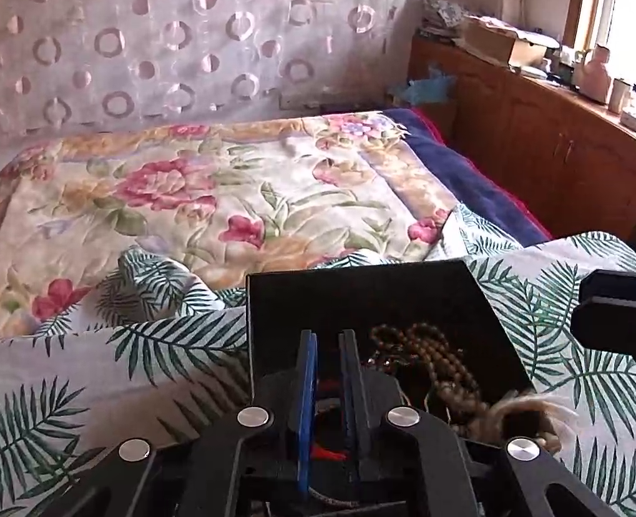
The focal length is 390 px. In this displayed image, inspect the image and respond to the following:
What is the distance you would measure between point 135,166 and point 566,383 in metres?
1.09

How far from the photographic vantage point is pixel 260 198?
88.1 cm

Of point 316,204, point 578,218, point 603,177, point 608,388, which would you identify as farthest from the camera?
point 578,218

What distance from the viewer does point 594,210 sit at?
1.12 metres

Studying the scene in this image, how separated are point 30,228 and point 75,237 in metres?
0.13

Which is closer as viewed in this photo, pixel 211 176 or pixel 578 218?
pixel 211 176

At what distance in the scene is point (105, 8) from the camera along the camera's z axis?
1269 mm

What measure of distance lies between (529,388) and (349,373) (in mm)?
110

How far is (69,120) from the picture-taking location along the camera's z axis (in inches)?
60.21

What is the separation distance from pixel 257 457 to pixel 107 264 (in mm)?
715

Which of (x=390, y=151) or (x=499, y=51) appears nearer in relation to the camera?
(x=390, y=151)

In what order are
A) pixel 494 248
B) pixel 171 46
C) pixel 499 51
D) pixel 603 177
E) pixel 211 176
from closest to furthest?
pixel 494 248
pixel 211 176
pixel 603 177
pixel 499 51
pixel 171 46

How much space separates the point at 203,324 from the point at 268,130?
104.7cm

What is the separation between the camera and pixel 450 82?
1653 millimetres

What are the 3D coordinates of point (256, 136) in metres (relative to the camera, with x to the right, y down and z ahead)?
(-0.193, -0.380, 1.149)

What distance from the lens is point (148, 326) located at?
9.40 inches

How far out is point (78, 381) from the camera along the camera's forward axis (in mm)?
200

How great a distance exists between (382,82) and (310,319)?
2.06 meters

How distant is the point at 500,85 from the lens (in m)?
1.41

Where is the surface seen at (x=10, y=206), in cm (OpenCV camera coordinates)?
(-76.6, -12.0, 72.2)

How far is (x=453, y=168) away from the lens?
1.06m

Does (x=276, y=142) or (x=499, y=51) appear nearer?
(x=276, y=142)

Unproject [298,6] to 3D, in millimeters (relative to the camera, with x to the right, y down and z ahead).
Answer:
(-106, -1225, 1583)
